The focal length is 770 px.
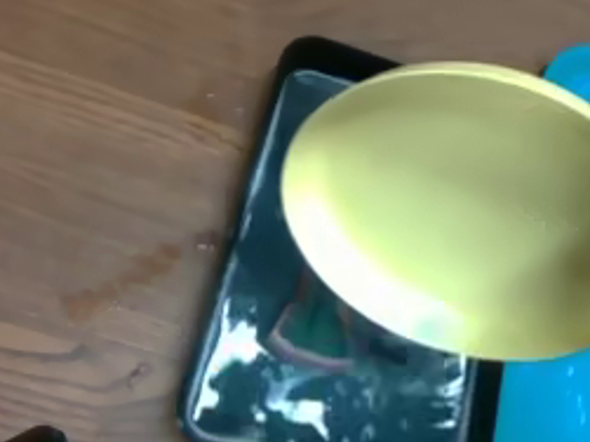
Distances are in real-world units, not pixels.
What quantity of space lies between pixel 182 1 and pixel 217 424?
0.946ft

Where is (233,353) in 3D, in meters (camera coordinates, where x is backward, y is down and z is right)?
(-0.481, 0.080, -0.034)

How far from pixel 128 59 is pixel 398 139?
0.26 metres

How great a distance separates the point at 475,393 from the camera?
48.7 centimetres

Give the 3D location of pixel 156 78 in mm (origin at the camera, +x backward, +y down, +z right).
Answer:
(-535, -95, -89)

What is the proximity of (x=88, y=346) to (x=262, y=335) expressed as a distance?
99mm

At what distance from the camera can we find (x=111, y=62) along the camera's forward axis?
1.754ft

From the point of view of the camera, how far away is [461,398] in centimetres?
48.8

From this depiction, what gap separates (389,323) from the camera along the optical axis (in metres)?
0.41

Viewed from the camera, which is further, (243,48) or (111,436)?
(243,48)

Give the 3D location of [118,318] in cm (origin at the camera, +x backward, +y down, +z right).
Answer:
(-48.7, 5.8, -10.2)

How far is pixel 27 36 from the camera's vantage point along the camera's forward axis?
53.2cm

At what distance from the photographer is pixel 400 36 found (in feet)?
1.87

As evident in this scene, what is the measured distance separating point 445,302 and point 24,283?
25.0 cm

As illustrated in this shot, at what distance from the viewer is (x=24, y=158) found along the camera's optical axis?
50.9cm

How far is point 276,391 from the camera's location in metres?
0.48

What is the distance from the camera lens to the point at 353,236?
0.39 metres

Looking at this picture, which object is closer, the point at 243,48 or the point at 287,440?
the point at 287,440

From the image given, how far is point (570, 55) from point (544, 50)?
0.077ft

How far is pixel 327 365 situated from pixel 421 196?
16.2 cm
